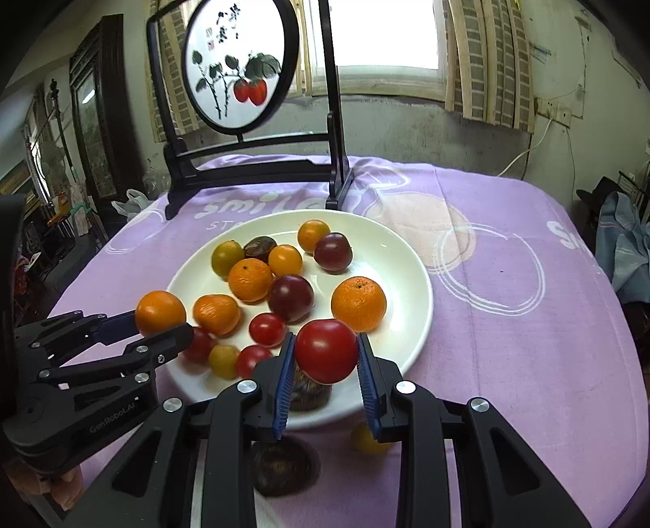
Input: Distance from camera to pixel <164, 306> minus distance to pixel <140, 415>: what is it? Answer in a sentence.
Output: Depth-wise, pixel <164, 306> exceeds pixel <140, 415> by 2.6 inches.
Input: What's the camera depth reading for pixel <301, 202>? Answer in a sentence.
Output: Pixel <301, 202> lies at roughly 15.0 inches from the camera.
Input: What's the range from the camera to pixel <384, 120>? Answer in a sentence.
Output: From the lens, pixel <384, 120> is about 31.6 inches away.
